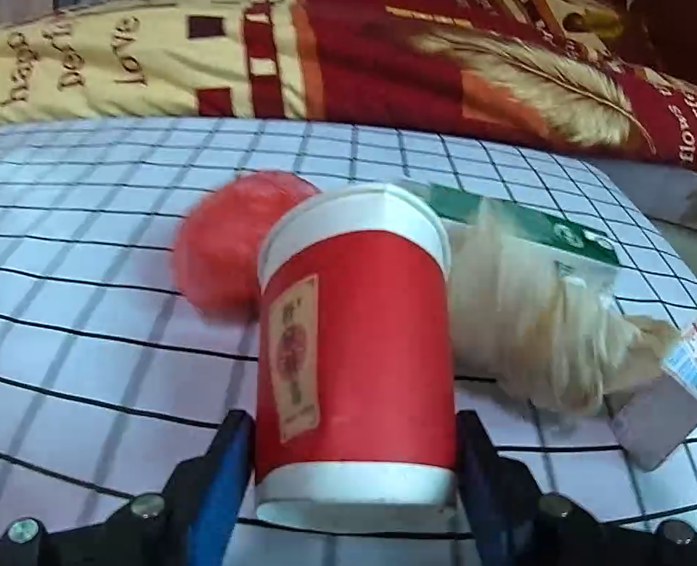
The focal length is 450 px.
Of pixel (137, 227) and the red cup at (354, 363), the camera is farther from pixel (137, 227).
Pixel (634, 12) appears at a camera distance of 1.145 metres.
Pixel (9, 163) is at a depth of 0.338 metres.
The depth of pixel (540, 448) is 0.173 metres.
